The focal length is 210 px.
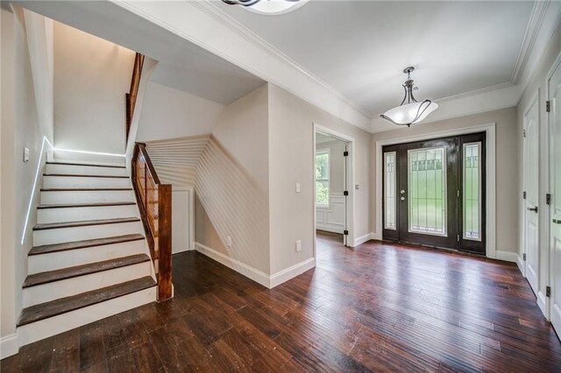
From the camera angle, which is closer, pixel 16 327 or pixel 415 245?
pixel 16 327

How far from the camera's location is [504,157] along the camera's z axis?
10.8 ft

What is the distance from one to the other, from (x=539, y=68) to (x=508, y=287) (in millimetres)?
2372

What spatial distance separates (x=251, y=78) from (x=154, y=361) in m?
2.62

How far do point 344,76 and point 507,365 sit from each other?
10.4 ft

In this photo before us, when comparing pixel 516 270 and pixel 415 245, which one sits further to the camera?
pixel 415 245

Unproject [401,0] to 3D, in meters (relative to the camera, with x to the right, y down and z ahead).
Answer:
(0.99, -1.52, 1.75)

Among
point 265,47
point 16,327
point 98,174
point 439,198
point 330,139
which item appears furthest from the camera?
point 330,139

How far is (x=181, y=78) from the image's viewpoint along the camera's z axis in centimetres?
243

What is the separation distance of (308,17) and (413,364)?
2803mm

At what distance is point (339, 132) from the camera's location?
3.70m

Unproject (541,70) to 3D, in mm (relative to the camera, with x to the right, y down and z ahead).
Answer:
(2598, -1157, 2133)

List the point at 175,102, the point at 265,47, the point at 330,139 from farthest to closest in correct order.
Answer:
1. the point at 330,139
2. the point at 175,102
3. the point at 265,47

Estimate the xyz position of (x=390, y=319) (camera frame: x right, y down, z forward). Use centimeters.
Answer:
(97, 117, 188)

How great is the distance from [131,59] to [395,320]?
545cm

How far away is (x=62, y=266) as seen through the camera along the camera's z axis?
2035 mm

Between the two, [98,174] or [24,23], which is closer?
[24,23]

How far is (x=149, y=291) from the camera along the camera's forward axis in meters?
2.15

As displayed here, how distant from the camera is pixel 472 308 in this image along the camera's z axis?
80.2 inches

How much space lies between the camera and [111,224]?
2514 mm

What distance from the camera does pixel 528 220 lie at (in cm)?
262

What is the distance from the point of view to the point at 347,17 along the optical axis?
1919 mm

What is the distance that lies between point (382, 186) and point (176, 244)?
4.24 metres
